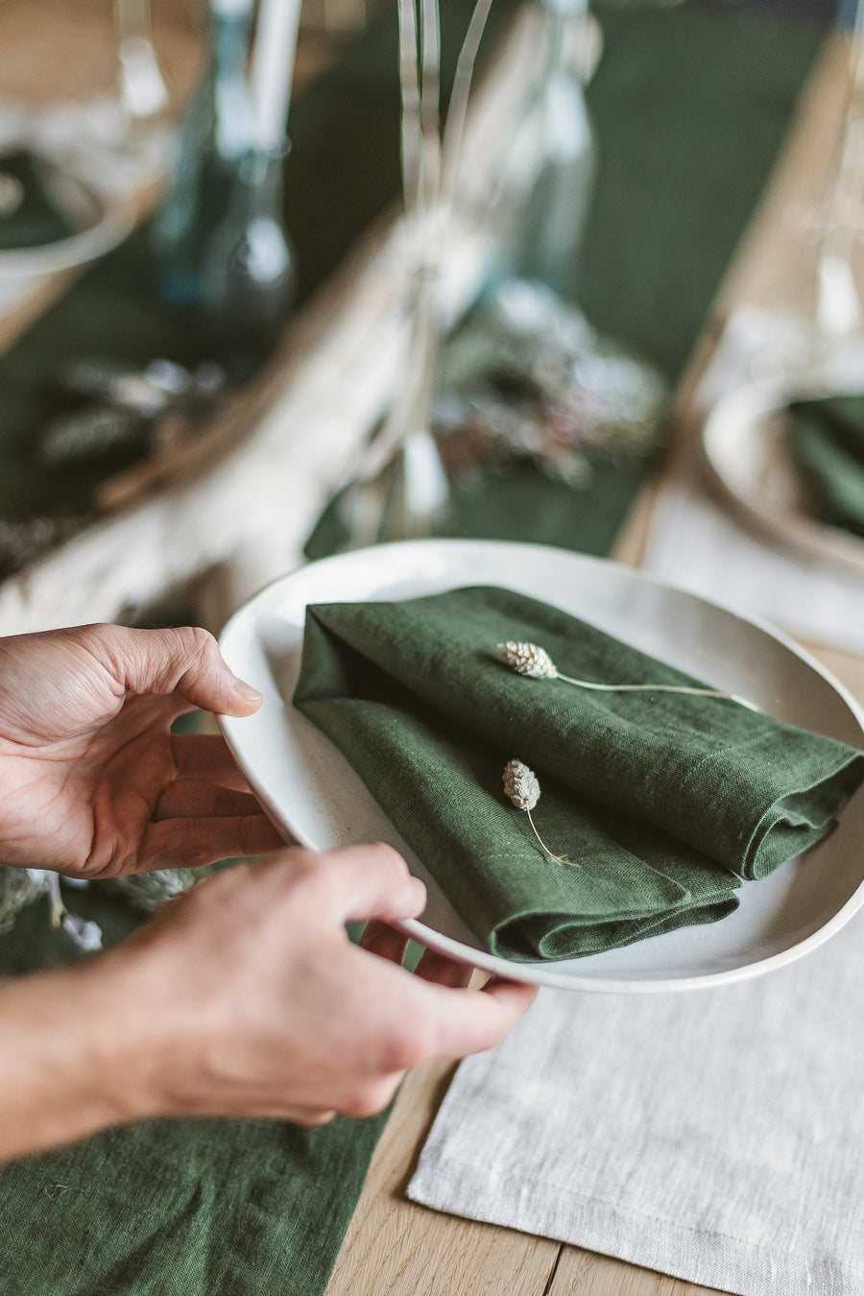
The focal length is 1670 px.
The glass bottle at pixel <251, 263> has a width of 62 millimetres.
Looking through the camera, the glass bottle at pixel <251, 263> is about 1131 millimetres away.
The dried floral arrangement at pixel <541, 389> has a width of 149 millimetres.
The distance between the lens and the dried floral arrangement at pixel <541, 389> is 1100 millimetres.
